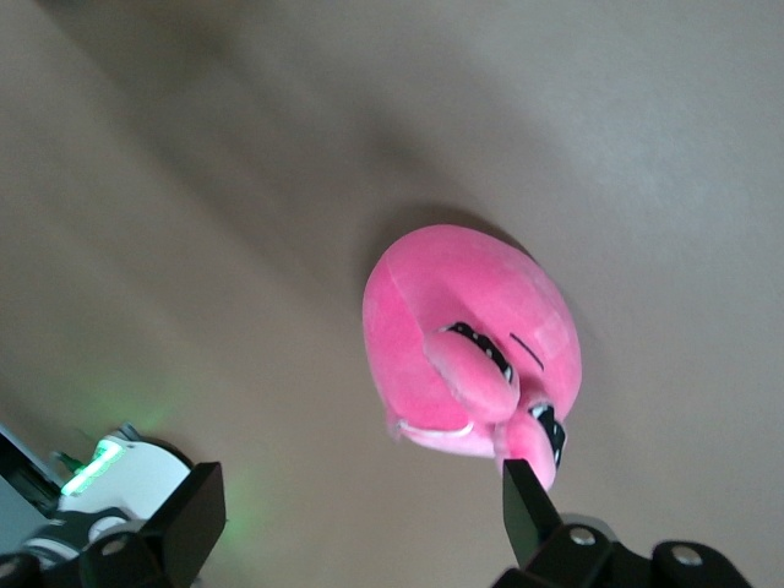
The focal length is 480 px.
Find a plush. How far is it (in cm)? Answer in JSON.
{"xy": [472, 343], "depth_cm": 25.7}
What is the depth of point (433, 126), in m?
0.384
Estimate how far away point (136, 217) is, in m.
0.493
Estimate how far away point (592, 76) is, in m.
0.342
